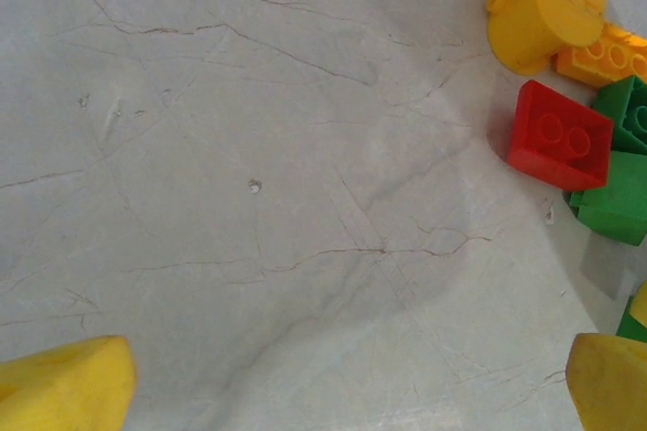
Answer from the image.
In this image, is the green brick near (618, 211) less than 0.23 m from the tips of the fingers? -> yes
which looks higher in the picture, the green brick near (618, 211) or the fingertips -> The green brick near (618, 211) is higher in the picture.
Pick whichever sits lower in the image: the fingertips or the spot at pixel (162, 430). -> In the image, the spot at pixel (162, 430) appears lower than the fingertips.
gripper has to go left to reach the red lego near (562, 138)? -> no
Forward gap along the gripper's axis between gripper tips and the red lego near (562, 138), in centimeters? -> 10.7 cm or so.
